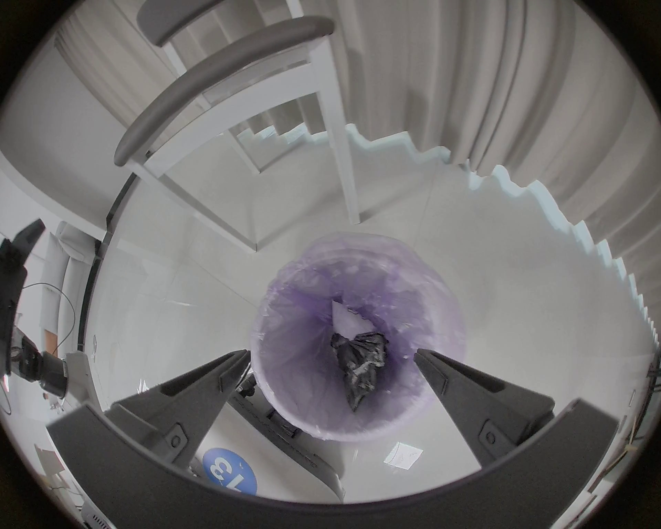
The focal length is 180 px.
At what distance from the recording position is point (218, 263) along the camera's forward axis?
57.3cm

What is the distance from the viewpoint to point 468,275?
1.247ft

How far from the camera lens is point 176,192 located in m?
0.270

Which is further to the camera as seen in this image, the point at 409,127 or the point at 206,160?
the point at 206,160

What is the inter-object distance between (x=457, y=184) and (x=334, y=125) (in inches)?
18.40

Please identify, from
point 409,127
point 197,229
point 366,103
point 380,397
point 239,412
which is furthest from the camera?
point 197,229

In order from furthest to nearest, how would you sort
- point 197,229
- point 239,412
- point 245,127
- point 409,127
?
point 245,127
point 197,229
point 409,127
point 239,412

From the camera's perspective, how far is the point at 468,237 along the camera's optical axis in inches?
16.02

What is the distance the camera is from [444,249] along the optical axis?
16.33 inches

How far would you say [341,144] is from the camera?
25.5 centimetres

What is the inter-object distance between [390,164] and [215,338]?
0.811 metres

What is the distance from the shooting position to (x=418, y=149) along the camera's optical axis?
494 mm

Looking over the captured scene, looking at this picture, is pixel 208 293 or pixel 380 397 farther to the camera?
pixel 208 293

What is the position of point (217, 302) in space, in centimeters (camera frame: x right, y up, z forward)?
(-37.1, -12.3, 52.4)

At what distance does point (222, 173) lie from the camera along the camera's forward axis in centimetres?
75.4

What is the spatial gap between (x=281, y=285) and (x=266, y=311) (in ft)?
0.128

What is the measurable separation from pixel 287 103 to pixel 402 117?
0.463m

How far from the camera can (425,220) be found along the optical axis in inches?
17.72

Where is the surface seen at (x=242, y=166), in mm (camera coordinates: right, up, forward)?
(-409, 467, 725)

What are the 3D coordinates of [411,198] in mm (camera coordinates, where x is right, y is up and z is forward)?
(245, 197, 480)

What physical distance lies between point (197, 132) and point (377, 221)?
44.8 centimetres

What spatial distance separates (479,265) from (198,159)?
1.544 meters

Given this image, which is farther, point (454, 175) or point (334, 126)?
point (454, 175)
